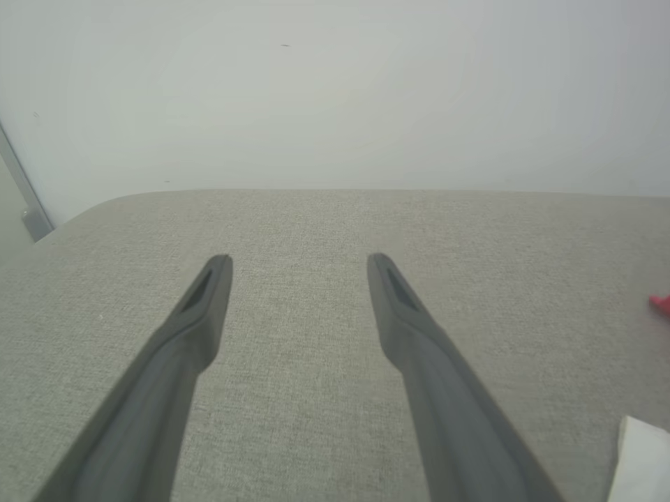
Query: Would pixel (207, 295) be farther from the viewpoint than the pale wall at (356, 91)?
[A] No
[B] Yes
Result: A
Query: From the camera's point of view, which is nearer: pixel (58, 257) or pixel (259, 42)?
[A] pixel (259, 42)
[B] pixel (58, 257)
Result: B
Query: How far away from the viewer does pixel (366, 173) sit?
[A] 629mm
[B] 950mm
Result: A
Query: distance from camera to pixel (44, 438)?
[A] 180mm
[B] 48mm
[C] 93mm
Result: A
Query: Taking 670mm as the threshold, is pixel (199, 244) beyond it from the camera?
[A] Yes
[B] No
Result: B
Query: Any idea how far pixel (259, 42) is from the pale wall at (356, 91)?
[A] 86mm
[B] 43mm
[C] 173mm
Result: C
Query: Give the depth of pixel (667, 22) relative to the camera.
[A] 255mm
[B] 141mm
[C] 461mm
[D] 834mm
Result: C
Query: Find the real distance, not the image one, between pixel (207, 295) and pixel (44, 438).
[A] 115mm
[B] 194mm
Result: B
